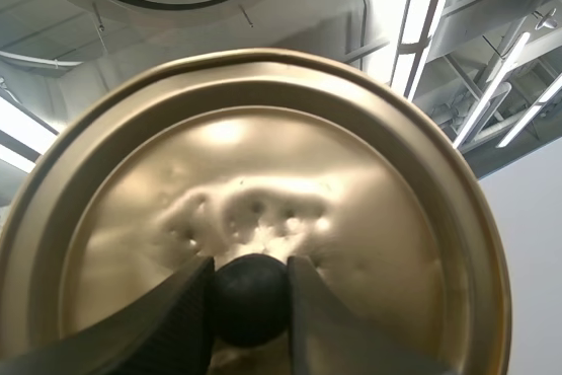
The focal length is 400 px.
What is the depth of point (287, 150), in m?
0.15
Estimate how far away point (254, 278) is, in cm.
11.8
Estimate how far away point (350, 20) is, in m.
1.77
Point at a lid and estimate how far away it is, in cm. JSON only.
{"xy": [231, 155], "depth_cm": 14.4}
